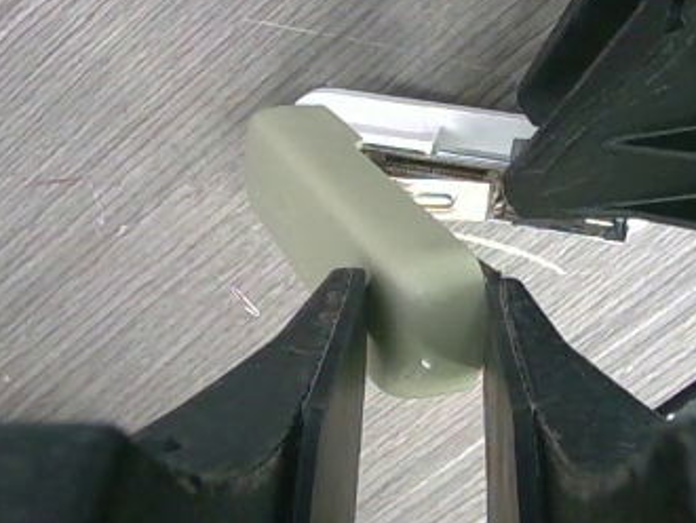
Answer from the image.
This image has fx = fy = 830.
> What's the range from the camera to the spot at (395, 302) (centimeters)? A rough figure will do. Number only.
14
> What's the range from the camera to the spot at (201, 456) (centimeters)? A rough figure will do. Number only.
7
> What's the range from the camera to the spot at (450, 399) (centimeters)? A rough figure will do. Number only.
28
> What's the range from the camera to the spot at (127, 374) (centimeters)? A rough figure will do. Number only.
28
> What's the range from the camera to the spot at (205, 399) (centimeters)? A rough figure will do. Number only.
9
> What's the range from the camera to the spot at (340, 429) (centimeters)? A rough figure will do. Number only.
11
